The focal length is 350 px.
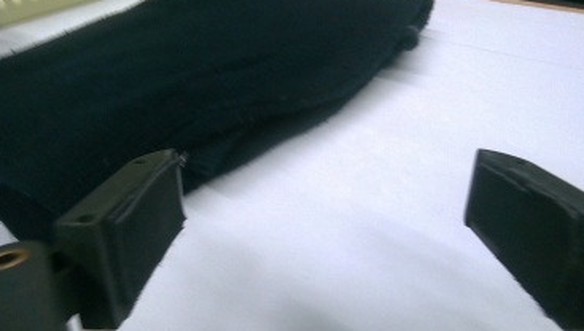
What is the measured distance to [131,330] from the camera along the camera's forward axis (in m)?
0.13

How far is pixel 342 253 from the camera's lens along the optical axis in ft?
0.49

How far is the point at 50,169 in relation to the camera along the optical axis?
0.17 metres

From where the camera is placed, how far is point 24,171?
0.547ft

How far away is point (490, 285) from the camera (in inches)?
5.48

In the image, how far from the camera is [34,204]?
6.31 inches

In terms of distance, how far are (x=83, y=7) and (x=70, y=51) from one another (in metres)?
0.16

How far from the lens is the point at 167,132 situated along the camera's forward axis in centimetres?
18.6

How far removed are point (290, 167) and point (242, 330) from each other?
0.09m

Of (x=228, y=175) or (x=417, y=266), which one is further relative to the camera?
(x=228, y=175)

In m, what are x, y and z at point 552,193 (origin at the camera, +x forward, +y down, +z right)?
(0.069, 0.006, 0.053)

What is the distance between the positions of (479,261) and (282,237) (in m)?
0.09

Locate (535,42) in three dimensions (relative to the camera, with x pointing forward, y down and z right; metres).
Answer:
(0.316, -0.116, 0.228)

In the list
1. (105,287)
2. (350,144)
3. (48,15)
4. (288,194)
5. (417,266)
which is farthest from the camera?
(48,15)

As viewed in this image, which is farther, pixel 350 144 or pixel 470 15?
pixel 470 15

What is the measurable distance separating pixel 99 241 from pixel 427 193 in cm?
15.4

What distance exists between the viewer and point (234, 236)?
0.16 m

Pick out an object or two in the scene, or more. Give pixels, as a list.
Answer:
- cloth (156, 77)
